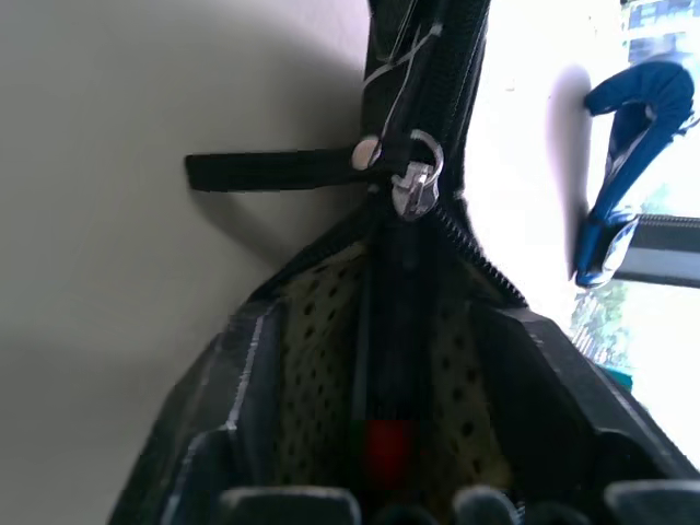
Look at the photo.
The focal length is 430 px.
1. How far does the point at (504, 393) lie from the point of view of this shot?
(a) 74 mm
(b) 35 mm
(a) 74 mm
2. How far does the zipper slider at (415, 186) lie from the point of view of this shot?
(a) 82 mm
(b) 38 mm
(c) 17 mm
(a) 82 mm
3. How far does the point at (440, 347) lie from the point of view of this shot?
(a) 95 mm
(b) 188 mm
(a) 95 mm
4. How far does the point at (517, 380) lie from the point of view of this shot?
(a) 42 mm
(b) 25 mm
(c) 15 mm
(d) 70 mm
(d) 70 mm
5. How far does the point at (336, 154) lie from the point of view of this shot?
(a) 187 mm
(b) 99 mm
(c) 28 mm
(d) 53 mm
(b) 99 mm
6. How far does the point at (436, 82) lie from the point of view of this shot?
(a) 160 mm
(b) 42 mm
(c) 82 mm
(c) 82 mm
